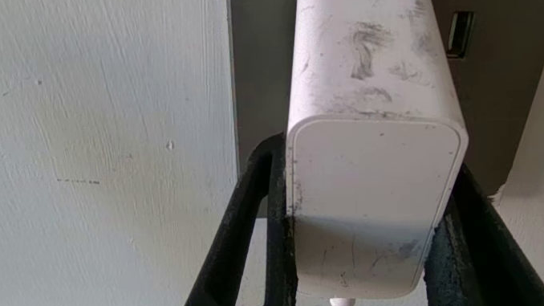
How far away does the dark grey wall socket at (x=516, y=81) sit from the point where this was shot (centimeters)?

The depth is 14.5 centimeters.

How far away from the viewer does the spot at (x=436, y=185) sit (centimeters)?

9.4 centimeters from the camera.

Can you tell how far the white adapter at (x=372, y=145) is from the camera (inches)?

About 3.5 inches.

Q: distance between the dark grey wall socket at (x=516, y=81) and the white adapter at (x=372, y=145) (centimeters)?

Just about 7.8 centimeters.

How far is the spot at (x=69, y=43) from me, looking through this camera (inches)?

About 5.7 inches.

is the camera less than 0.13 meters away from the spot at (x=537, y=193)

No

